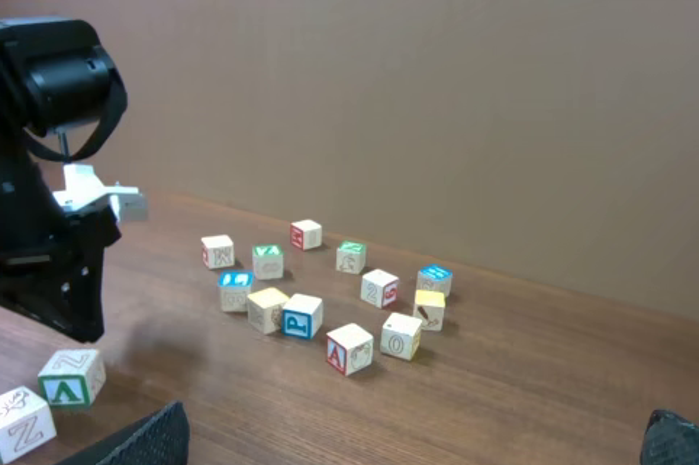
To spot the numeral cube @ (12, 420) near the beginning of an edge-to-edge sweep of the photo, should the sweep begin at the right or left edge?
left
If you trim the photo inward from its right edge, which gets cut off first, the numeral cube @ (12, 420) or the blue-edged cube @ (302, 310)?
the blue-edged cube
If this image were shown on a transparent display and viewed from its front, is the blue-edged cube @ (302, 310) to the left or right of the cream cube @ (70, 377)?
right
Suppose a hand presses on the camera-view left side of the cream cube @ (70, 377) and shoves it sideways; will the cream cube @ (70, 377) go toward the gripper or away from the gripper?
toward the gripper
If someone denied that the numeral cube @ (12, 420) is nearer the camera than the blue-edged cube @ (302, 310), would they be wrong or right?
wrong
